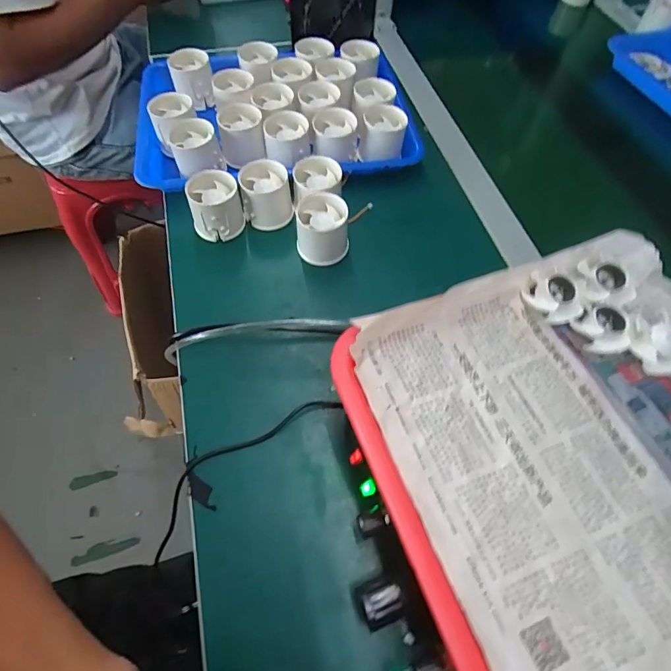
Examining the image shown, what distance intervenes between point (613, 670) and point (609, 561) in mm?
51

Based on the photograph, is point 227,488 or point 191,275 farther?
point 191,275

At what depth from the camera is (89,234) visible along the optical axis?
1.031m

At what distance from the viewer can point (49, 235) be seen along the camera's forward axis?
1358mm

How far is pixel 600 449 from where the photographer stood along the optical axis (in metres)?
0.271

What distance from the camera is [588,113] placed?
1.042m

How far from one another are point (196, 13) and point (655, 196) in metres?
1.270

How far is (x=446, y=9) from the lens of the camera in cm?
76.0

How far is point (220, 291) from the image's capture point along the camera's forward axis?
0.460 m

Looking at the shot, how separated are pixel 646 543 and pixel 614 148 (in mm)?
1210

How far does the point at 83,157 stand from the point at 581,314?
0.910m

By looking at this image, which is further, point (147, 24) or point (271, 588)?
point (147, 24)

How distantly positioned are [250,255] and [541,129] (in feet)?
3.399

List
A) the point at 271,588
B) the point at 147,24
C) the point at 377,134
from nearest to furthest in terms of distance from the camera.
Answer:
the point at 271,588 < the point at 377,134 < the point at 147,24

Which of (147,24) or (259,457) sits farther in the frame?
(147,24)

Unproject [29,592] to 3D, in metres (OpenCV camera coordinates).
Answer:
(-0.185, 0.156, 0.256)

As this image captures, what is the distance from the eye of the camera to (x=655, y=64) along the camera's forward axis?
638 millimetres

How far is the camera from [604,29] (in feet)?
2.674

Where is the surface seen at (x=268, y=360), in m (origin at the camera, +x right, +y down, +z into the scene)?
(-0.064, 0.024, 0.402)

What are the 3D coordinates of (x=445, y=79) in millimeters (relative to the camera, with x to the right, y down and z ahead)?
(247, -575, 949)

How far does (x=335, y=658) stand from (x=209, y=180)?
17.14 inches

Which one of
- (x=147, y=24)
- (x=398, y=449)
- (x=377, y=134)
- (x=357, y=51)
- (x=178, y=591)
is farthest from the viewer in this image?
(x=147, y=24)

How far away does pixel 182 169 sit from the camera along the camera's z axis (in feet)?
1.613
